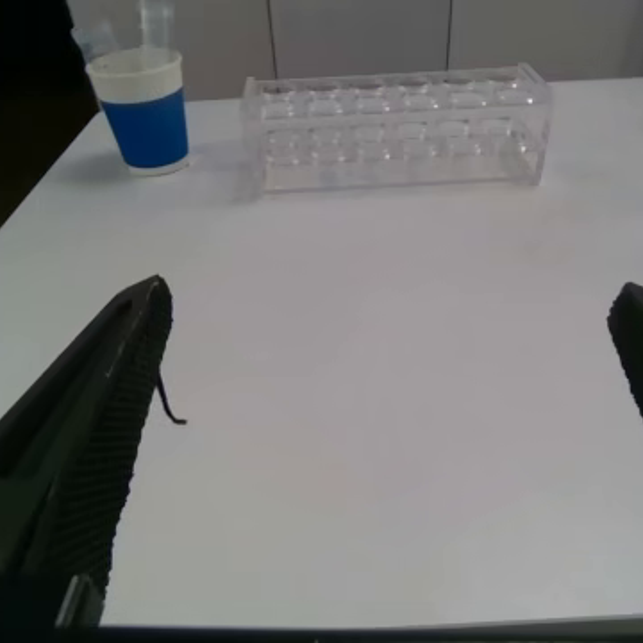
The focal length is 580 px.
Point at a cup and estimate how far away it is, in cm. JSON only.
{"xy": [134, 74], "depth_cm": 45.2}
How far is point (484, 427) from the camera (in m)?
0.28
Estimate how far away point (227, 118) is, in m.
0.61
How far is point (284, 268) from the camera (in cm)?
39.7
